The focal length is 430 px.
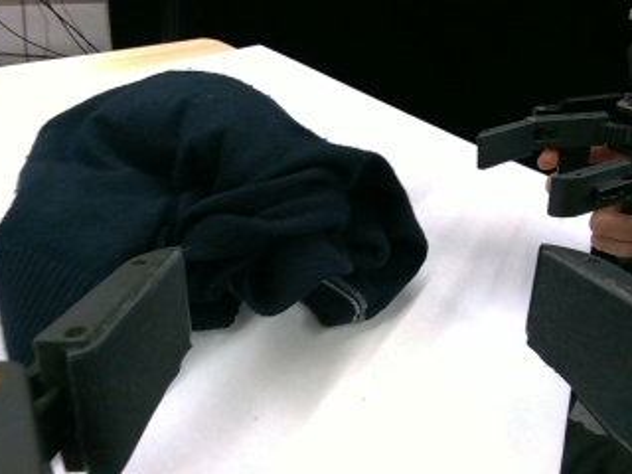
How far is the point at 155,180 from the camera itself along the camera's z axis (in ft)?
0.821

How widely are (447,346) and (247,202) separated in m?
0.173

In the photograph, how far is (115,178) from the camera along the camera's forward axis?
0.237 metres

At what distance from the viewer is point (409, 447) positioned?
228 millimetres

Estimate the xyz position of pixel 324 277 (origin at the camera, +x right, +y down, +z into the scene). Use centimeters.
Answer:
(0.4, 1.9, 20.5)

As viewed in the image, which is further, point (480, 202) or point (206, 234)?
point (480, 202)

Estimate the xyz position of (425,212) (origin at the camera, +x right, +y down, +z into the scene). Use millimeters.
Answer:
(105, -23, 406)

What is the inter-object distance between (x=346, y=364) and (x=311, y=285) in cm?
8.1

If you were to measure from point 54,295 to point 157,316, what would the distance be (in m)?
0.148

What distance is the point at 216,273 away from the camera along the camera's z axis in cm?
21.1

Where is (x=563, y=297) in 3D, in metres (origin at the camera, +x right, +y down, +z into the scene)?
(0.051, 0.012, 0.086)

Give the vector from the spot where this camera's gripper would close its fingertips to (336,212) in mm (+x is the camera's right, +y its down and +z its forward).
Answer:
(-2, -20, 96)

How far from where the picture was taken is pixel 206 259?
0.206m

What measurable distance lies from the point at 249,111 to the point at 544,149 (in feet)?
0.660

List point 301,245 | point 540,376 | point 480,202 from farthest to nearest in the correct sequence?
point 480,202 > point 540,376 > point 301,245

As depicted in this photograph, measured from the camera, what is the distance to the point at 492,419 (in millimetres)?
251

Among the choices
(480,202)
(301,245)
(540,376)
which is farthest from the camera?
(480,202)

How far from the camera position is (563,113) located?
0.288m

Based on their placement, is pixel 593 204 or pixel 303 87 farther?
pixel 303 87

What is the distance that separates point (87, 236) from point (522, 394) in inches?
10.56

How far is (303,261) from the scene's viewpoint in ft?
0.672

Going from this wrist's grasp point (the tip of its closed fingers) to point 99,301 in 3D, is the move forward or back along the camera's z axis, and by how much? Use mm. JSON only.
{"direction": "back", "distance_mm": 41}

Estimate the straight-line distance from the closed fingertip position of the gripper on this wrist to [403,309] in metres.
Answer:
0.204

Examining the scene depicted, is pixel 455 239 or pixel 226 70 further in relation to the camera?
pixel 226 70

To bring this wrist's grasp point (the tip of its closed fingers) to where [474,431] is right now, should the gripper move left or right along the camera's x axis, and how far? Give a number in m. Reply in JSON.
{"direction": "right", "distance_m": 0.079}

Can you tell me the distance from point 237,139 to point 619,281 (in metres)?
0.179

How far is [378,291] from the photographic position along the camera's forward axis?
0.882 feet
